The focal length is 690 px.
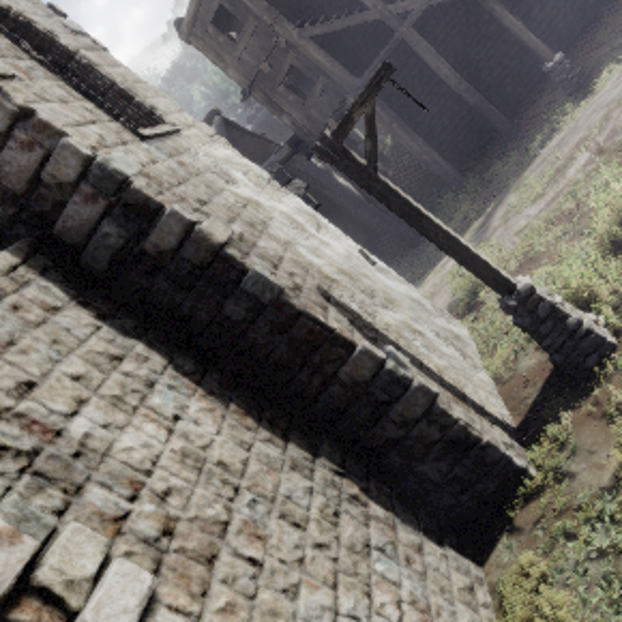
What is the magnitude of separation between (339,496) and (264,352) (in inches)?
80.6

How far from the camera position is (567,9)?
2313 centimetres

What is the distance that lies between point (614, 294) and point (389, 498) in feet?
17.6

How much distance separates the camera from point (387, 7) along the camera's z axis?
2207cm

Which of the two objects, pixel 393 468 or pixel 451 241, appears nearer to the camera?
pixel 393 468

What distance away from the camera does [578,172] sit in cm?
1519

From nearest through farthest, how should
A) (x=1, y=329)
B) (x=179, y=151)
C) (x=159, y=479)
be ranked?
(x=159, y=479)
(x=1, y=329)
(x=179, y=151)

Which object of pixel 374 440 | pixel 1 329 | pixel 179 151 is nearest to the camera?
pixel 1 329

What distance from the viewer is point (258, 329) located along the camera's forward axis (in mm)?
8673

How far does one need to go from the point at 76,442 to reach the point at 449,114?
71.4ft

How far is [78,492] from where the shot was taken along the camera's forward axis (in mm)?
5499

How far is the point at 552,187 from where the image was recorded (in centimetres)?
1582

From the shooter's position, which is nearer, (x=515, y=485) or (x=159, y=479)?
(x=159, y=479)

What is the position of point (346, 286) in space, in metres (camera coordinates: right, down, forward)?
(0.60, -0.35, 10.68)

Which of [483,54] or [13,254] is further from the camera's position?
[483,54]

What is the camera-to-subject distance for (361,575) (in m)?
6.89

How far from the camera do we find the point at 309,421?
901 centimetres

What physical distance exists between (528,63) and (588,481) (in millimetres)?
19399

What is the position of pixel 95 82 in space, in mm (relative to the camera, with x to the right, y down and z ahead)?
(-3381, -3618, 11657)

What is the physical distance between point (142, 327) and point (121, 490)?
2925mm

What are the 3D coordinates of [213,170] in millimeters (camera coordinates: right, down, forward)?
(-1483, -2189, 11255)

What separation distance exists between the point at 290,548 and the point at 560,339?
5.55 meters

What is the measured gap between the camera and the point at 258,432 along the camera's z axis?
316 inches
